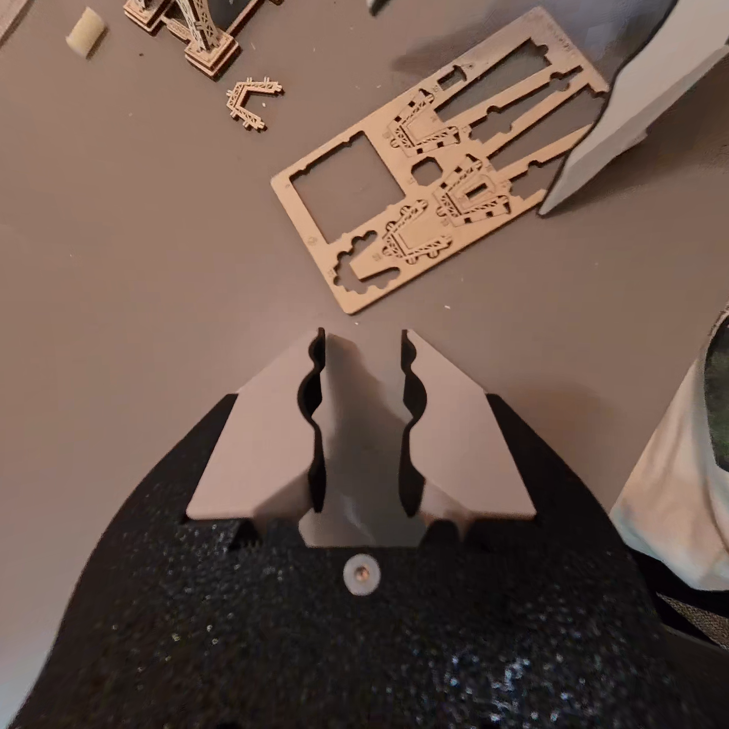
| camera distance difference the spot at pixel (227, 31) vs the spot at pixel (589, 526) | 0.121 metres |
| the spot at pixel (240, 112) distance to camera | 0.176 metres |
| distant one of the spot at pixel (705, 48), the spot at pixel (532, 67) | the spot at pixel (532, 67) |
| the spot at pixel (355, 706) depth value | 0.038 metres |
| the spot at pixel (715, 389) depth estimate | 0.163 metres |
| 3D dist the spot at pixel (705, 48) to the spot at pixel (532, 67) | 0.088 metres |
